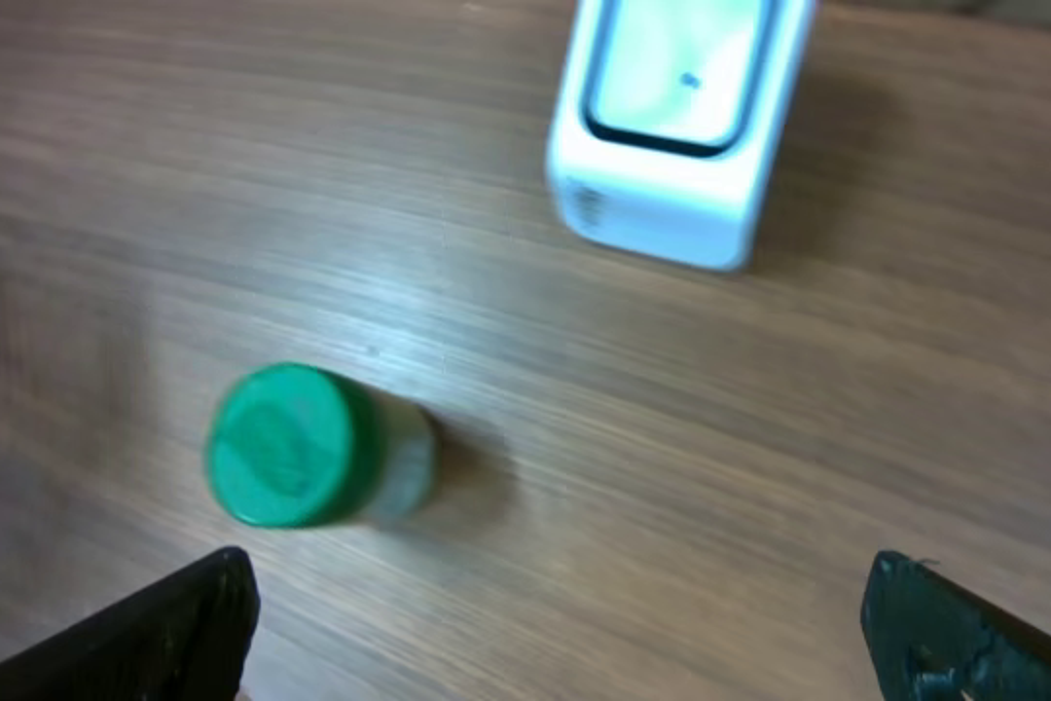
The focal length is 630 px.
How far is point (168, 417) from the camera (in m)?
0.361
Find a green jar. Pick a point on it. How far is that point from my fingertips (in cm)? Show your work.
Where the fingertips would meet: at (558, 581), depth ~ 9.5 cm
Green jar: at (322, 446), depth ~ 24.1 cm
Forward = object depth - fingertip depth = 24.1 - 9.5 = 14.6 cm
Right of the fingertips ~ -9.1 cm
Down from the fingertips ~ 0.2 cm
Total distance = sqrt(forward**2 + right**2 + down**2) = sqrt(14.6**2 + (-9.1)**2 + 0.2**2) = 17.2 cm
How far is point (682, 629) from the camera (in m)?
0.273
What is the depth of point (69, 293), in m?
0.402
